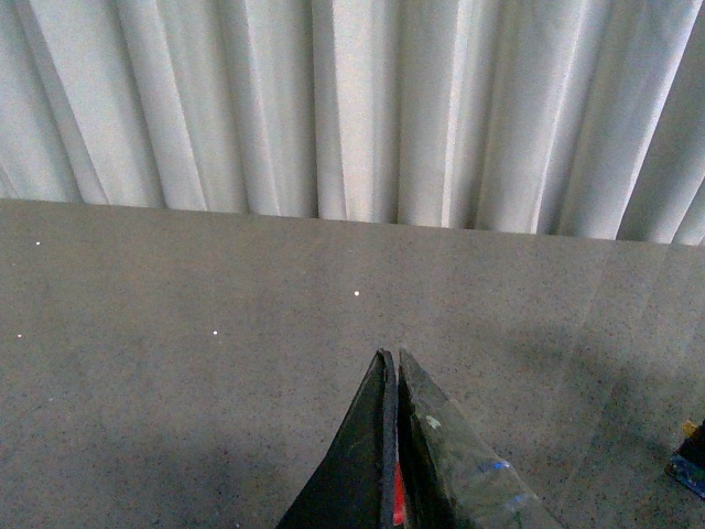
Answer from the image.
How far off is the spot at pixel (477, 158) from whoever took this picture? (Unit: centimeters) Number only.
68.1
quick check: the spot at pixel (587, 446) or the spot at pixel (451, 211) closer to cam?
spot at pixel (587, 446)
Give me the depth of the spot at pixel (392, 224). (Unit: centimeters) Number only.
74.1
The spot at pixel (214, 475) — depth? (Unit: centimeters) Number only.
34.3
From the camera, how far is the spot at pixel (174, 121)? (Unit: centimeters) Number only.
68.5
